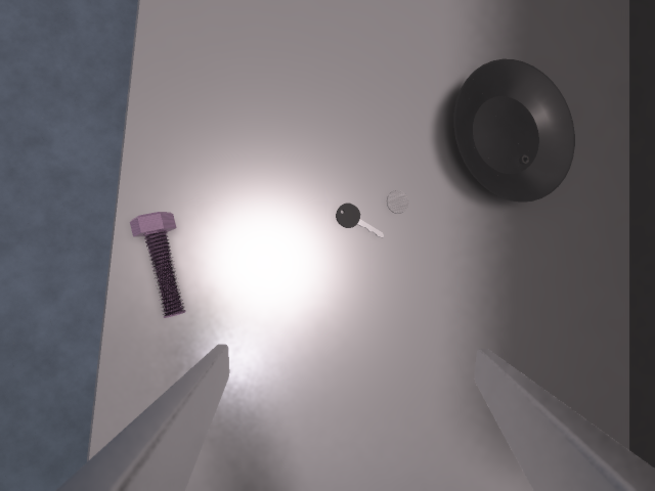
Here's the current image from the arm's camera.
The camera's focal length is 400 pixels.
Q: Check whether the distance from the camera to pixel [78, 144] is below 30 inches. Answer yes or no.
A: No
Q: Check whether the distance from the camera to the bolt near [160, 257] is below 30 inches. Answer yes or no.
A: Yes
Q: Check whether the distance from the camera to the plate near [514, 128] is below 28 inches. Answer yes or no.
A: Yes
